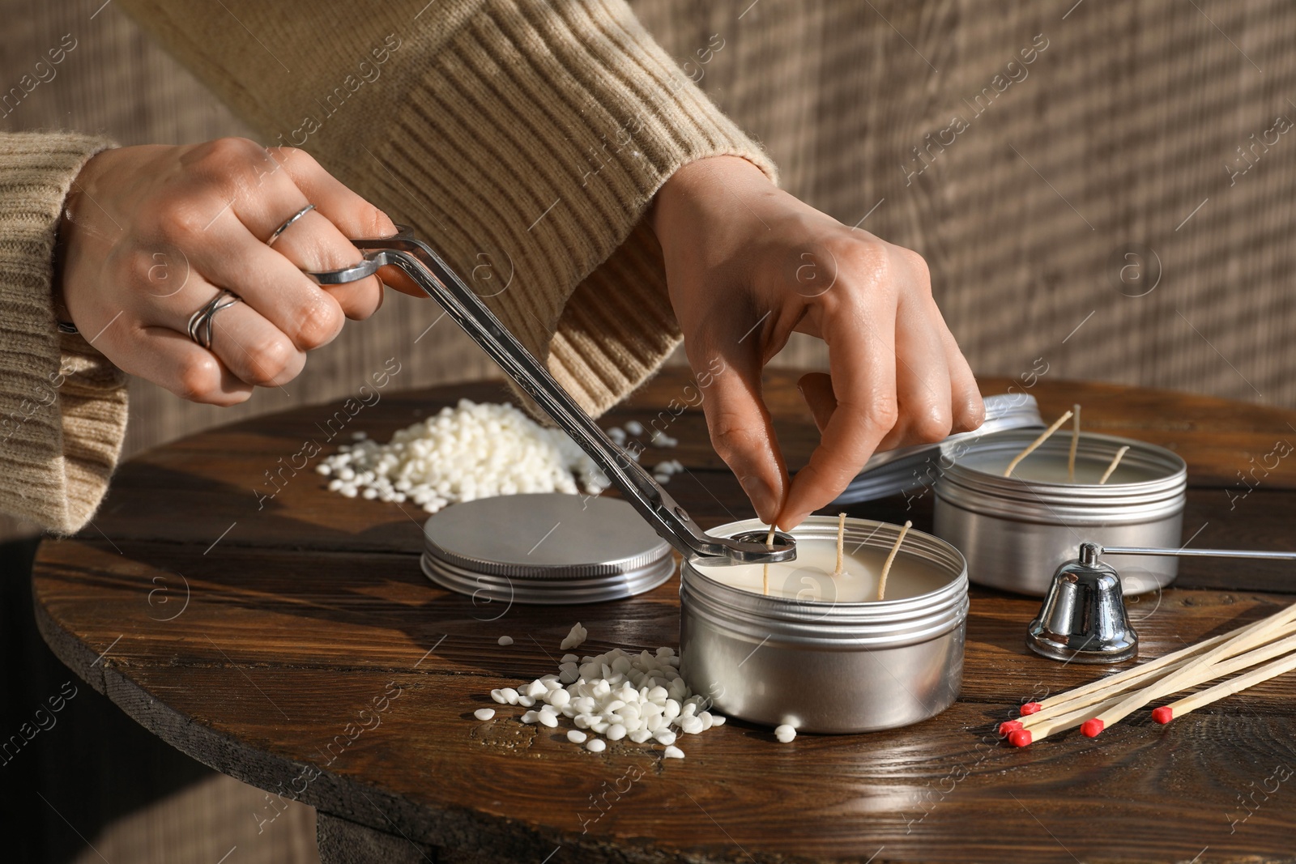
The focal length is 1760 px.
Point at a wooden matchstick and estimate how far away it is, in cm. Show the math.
Pixel: (1120, 679)
Endpoints: (1021, 715), (1244, 627)
Size in the image = √((1244 - 1021)² + (715 - 627)²) = 240 px
True size ≈ 7.8 cm
Depth = focal length × true size / size in the image = 1760 × 7.8 / 240 = 57.2 cm
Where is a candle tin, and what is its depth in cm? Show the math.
Pixel: (827, 643)
Endpoints: (679, 650), (965, 635)
Size in the image = √((965 - 679)² + (650 - 635)²) = 286 px
True size ≈ 8.8 cm
Depth = focal length × true size / size in the image = 1760 × 8.8 / 286 = 54.2 cm
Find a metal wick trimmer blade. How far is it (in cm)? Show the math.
Pixel: (551, 397)
Endpoints: (353, 241), (788, 559)
Size in the image = √((788 - 353)² + (559 - 241)²) = 539 px
True size ≈ 17.9 cm
Depth = focal length × true size / size in the image = 1760 × 17.9 / 539 = 58.4 cm
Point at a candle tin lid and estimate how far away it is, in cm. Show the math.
Pixel: (544, 550)
Endpoints: (425, 544), (671, 555)
Size in the image = √((671 - 425)² + (555 - 544)²) = 246 px
True size ≈ 9.4 cm
Depth = focal length × true size / size in the image = 1760 × 9.4 / 246 = 67.3 cm
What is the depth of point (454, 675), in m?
0.59
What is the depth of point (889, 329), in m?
0.58
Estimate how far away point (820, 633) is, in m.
0.54
